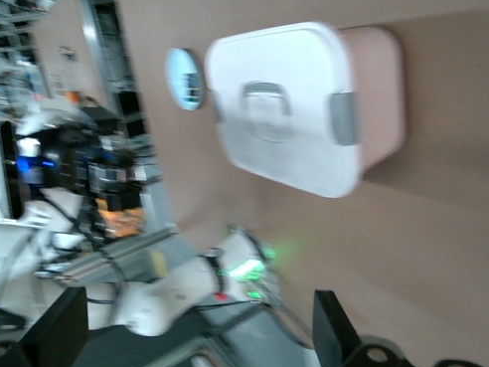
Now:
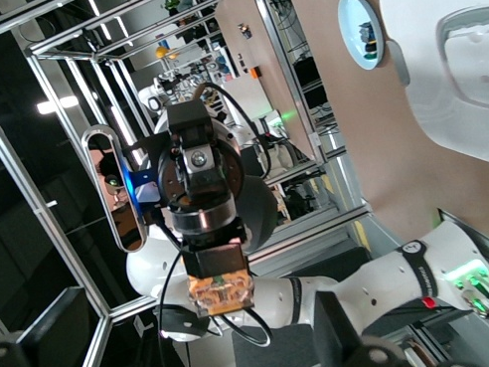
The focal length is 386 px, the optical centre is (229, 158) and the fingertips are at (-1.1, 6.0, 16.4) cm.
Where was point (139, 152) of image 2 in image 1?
[27, 142]
